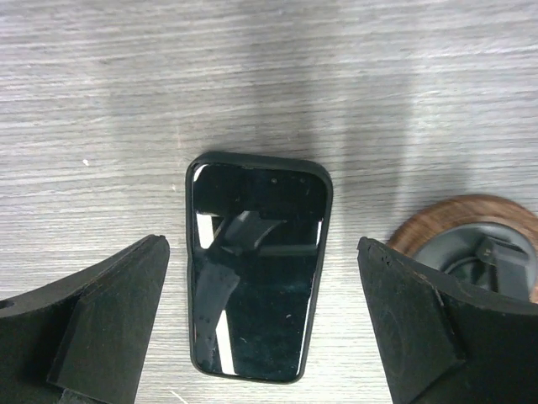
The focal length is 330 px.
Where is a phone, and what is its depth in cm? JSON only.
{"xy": [256, 278], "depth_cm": 18.7}
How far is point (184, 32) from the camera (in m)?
0.150
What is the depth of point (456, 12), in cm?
14.1
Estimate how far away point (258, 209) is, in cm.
17.1
